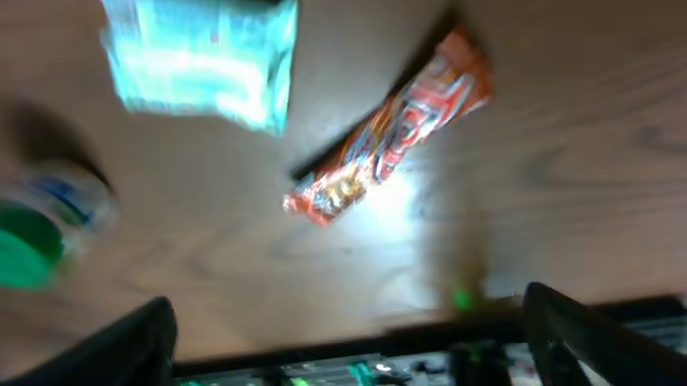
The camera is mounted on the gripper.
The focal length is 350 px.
- For the next grasp on the packet located at (205, 58), shift left or shift right?
- left
- Can you confirm the jar located at (27, 241) lies to the right of the end effector?
- no
- How deep is the jar located at (27, 241) relative to the fingertips, in the gripper's pointing direction in centimeters?
- 12.7 cm
- How far in front of the tool tip does the packet located at (205, 58) sit along the approach axis, ignoring sideways offset in centimeters?
- 14.8 cm
- How far is the candy bar located at (392, 129) from where the fingertips are in centimeters?
- 16.0 cm
